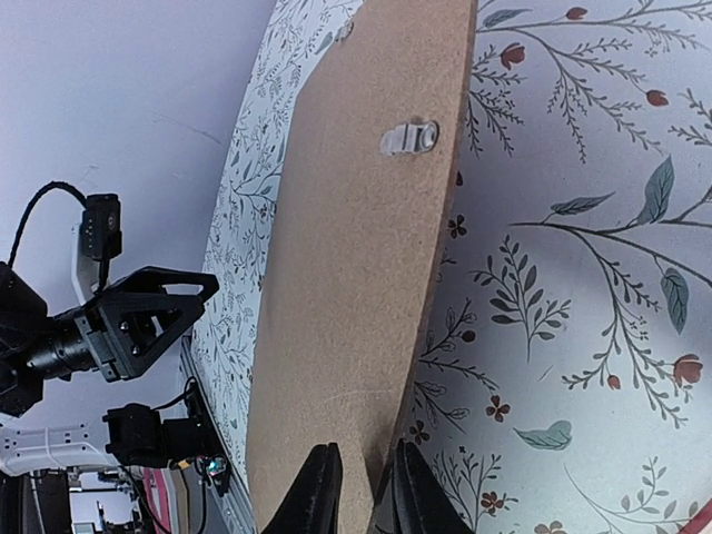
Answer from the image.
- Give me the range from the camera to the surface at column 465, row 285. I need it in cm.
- The z-distance from the camera to the surface at column 465, row 285 is 18.3 cm.
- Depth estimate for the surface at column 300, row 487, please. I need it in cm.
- The surface at column 300, row 487 lies at roughly 7.0 cm from the camera.
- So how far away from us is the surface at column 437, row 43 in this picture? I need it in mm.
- The camera is separated from the surface at column 437, row 43 by 104 mm.
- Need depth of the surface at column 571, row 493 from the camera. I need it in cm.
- The camera is separated from the surface at column 571, row 493 by 12.3 cm.
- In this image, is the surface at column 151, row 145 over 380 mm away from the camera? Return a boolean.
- true
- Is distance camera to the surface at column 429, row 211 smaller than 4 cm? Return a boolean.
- false
